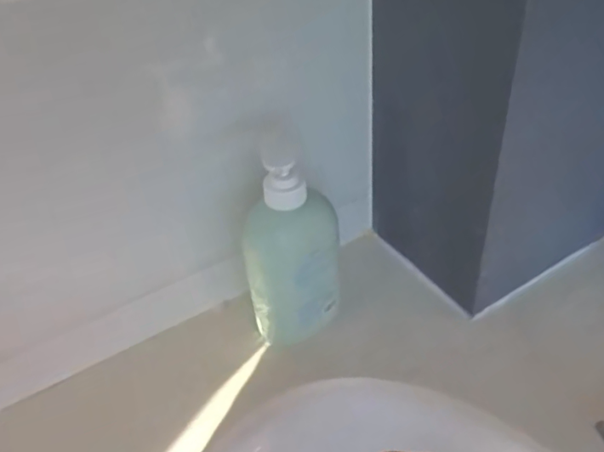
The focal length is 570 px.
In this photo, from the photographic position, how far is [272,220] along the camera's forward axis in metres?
0.478

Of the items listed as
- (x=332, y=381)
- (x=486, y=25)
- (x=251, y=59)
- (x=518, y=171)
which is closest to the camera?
(x=486, y=25)

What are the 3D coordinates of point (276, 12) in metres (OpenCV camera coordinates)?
(-0.025, -0.214, 0.572)

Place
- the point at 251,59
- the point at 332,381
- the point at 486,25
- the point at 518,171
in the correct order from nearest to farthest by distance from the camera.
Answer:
1. the point at 486,25
2. the point at 518,171
3. the point at 332,381
4. the point at 251,59

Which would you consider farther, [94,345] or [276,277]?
[94,345]

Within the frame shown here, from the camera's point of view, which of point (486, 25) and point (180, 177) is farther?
point (180, 177)

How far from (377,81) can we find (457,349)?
0.266 metres

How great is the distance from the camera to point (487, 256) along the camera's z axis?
51.5cm

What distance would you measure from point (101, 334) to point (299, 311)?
0.197 meters

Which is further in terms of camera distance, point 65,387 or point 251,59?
point 251,59

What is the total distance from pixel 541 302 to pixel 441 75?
25.3cm

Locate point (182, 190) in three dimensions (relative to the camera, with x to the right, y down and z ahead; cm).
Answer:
(-11.1, -3.3, 53.3)

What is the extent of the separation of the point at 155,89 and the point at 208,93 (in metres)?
0.059

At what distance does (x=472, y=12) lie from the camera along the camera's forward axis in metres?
0.442

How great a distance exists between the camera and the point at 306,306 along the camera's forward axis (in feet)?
1.681

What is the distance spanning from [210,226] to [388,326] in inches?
7.87

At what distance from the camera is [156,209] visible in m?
0.532

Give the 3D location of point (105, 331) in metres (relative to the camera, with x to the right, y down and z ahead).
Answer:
(-0.190, 0.102, 0.553)

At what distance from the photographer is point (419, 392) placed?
0.521m

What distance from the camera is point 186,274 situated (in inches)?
22.54

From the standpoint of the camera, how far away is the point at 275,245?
1.595 feet

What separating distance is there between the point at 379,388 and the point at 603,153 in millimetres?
304

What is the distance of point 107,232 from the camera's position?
52.0 cm
